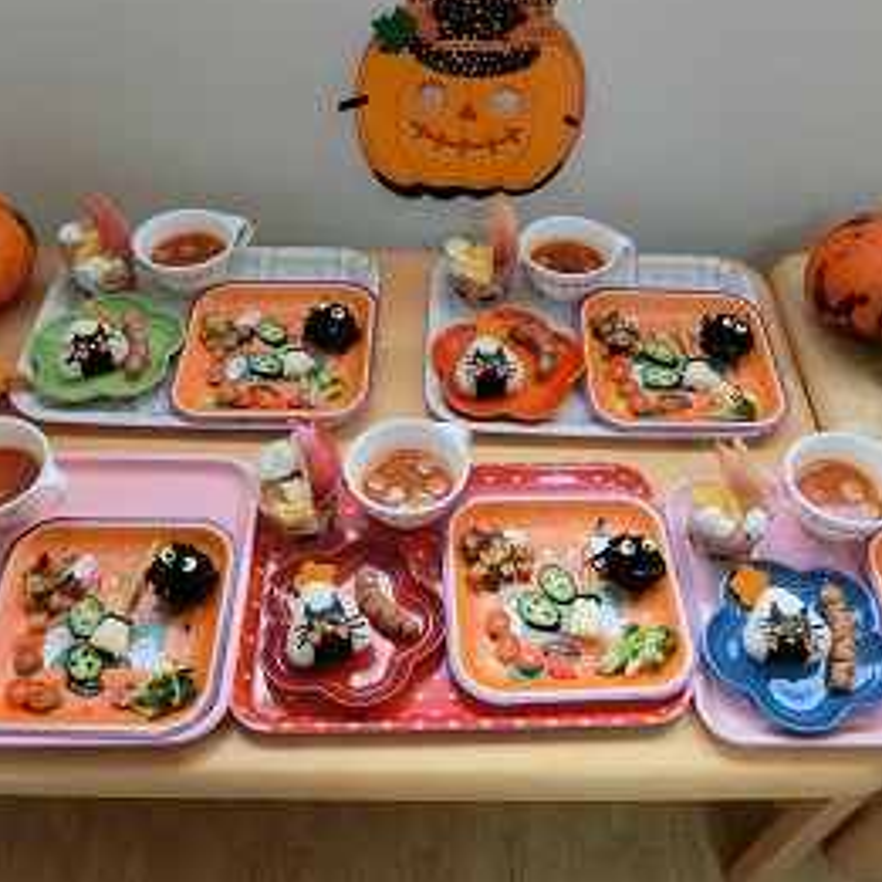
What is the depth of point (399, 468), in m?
0.853
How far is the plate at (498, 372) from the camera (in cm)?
100.8
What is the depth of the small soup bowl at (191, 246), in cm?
103.7
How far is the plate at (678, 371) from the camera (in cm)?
102.4
